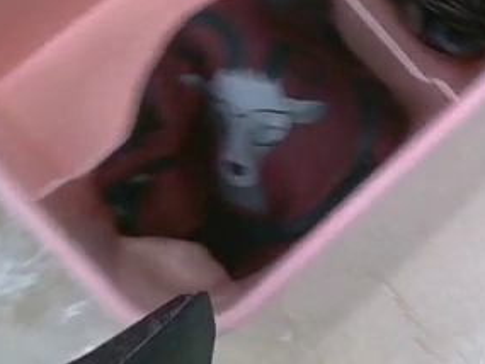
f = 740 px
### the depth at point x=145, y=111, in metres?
0.227

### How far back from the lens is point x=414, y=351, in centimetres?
29.6

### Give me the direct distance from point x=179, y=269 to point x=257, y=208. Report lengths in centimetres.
7.3

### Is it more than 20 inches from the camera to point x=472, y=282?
Nope

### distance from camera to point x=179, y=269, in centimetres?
29.3

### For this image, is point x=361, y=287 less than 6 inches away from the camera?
Nope

